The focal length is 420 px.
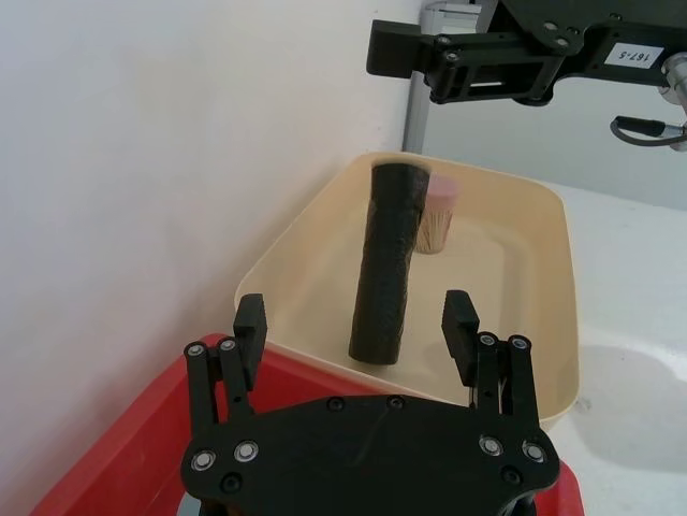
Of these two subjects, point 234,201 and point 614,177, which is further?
point 614,177

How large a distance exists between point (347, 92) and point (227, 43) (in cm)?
25.5

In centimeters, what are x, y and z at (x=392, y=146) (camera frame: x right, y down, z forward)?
(9.6, -21.6, 81.2)

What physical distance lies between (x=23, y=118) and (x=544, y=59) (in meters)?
0.21

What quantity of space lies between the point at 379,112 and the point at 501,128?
0.24 metres

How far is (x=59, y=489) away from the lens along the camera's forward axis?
20.0 cm

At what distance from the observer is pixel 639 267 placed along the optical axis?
503 mm

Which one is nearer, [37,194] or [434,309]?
[37,194]

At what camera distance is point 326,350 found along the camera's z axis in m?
0.39

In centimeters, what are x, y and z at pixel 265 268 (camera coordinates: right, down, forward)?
(-6.4, 0.7, 35.5)

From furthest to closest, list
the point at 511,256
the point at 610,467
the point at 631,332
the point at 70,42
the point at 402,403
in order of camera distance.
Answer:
the point at 511,256 > the point at 631,332 > the point at 610,467 > the point at 70,42 > the point at 402,403

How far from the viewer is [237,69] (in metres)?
0.31

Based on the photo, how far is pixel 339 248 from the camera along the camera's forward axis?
0.51 metres

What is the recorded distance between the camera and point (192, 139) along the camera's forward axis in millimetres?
280

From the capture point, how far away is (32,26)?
0.566 feet

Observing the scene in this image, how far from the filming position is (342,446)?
3.97 inches

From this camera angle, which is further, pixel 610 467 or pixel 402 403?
pixel 610 467

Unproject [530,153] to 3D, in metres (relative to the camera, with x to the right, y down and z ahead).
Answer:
(0.333, -0.187, 0.742)

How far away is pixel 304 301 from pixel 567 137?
0.55 m

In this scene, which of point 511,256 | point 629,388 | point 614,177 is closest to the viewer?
point 629,388

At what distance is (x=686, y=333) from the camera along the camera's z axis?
0.41 meters

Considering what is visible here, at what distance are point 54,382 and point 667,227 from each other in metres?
0.72

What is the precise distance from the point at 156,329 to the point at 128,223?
0.277ft
